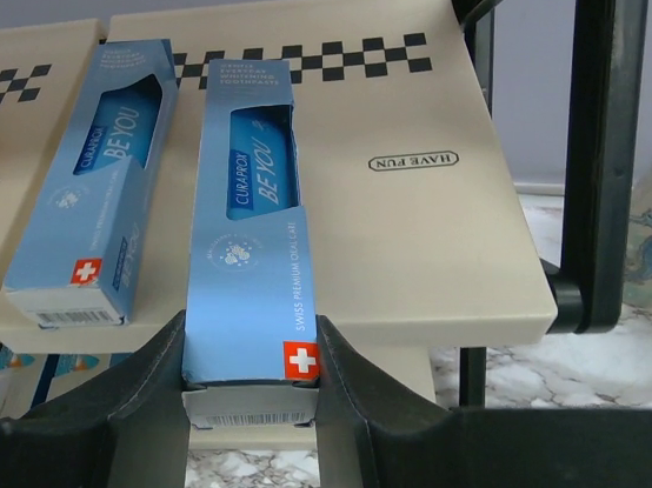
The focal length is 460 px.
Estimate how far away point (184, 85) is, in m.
0.275
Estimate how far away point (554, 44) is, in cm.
37.9
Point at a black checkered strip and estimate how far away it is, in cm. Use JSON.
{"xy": [376, 55], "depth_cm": 26.9}
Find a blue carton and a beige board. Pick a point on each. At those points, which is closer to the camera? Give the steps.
Blue carton: at (75, 265), depth: about 16.3 cm
Beige board: at (18, 74), depth: about 29.9 cm
Depths: 16.3 < 29.9
Closer to the camera: blue carton
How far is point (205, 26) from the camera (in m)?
0.304
